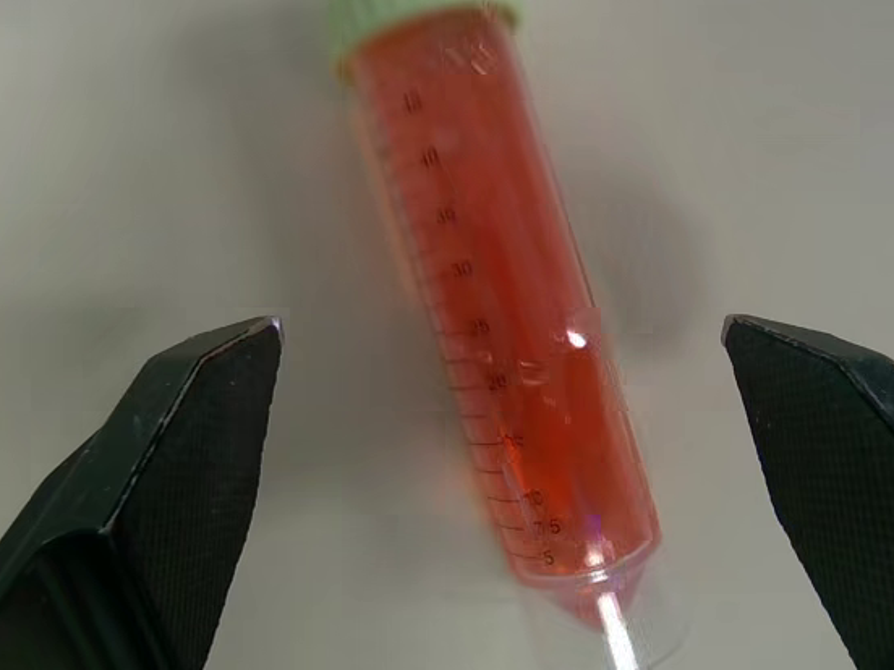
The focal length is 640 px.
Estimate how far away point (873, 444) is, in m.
0.07
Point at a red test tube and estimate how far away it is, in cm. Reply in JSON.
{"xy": [494, 298], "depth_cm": 10.5}
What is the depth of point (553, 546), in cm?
10.8
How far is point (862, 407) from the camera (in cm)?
6.8
